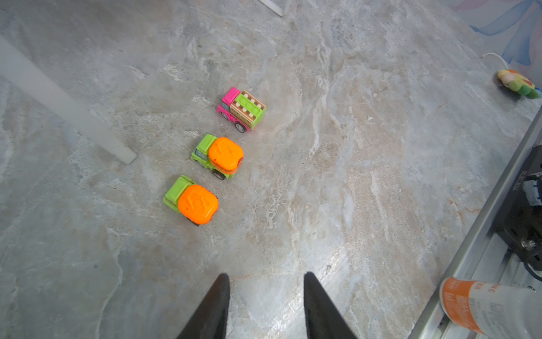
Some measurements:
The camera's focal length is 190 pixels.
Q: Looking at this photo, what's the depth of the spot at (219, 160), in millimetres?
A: 167 millimetres
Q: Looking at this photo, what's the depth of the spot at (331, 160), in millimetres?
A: 233 millimetres
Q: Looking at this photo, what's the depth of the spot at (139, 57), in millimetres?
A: 221 millimetres
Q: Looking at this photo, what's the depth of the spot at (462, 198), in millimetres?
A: 257 millimetres
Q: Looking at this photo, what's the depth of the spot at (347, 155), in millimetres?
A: 239 millimetres
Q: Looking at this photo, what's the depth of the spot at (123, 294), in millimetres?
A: 155 millimetres
